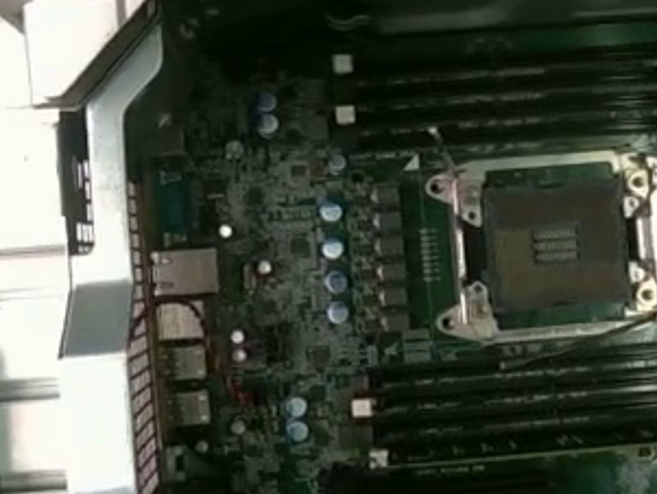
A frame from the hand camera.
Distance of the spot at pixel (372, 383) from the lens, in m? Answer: 0.345 metres.
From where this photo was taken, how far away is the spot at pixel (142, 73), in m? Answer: 0.221 metres.
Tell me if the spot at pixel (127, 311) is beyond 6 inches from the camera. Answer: Yes.
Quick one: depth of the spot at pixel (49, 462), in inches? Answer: 14.5 inches.
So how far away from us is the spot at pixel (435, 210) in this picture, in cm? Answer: 35.5 centimetres.
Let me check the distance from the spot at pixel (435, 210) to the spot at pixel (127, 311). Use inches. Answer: 6.8 inches.
